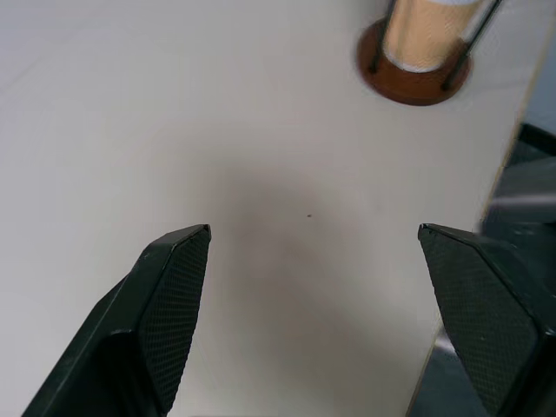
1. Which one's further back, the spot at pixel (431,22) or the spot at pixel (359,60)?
The spot at pixel (359,60)
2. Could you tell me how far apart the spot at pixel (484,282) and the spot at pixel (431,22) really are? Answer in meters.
0.246 m
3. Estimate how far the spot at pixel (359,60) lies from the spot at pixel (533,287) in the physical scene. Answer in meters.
0.285 m
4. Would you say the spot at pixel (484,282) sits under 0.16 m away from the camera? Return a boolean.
True
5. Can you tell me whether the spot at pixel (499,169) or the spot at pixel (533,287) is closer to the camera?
The spot at pixel (533,287)
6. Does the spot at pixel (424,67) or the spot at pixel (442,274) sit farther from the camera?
The spot at pixel (424,67)
